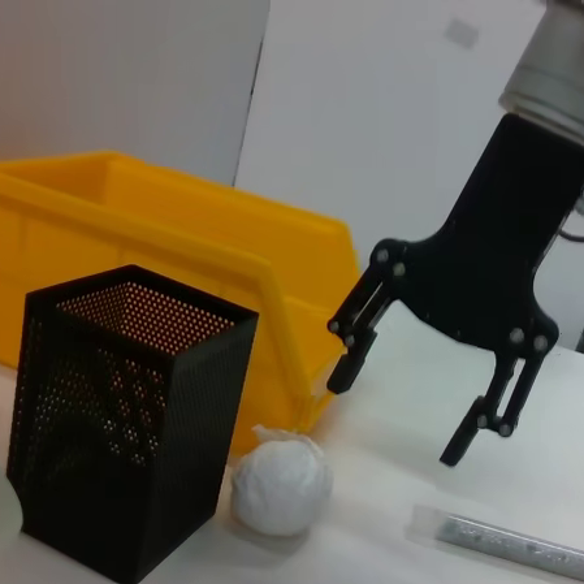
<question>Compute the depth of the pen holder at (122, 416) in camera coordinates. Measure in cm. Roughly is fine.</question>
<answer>31 cm</answer>
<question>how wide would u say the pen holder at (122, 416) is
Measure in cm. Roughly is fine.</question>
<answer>10 cm</answer>
